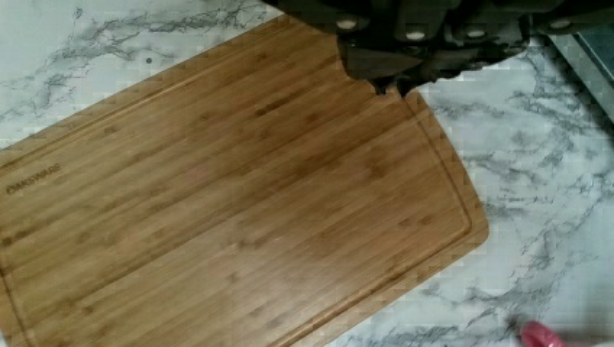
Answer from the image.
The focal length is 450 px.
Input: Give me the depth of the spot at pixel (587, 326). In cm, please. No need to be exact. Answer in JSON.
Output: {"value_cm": 42}
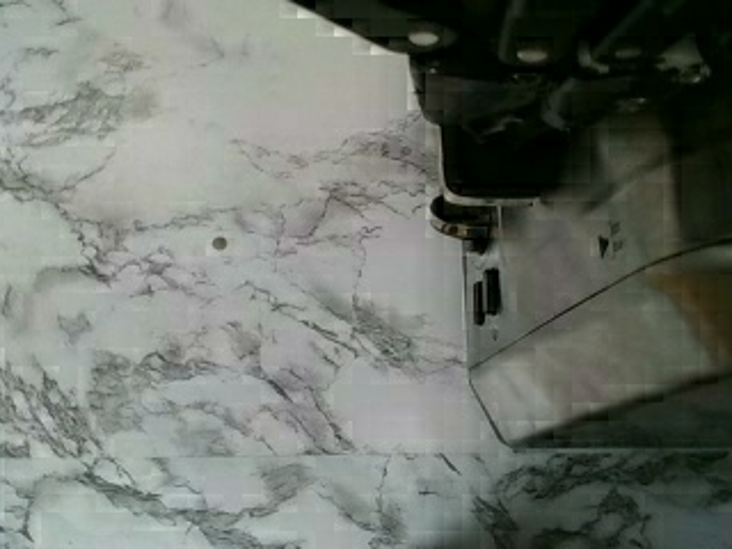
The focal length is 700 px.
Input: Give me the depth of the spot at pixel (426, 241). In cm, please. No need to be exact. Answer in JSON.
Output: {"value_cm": 31}
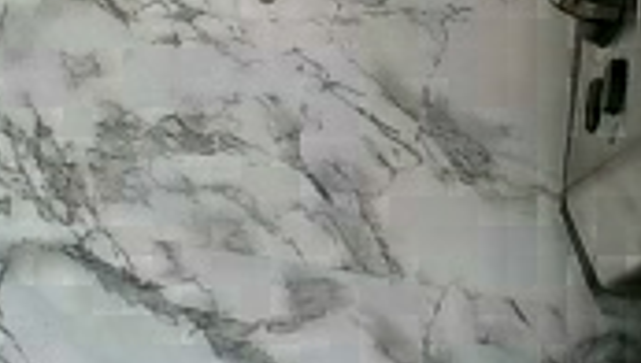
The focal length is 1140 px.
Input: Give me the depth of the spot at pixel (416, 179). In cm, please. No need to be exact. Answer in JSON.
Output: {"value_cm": 36}
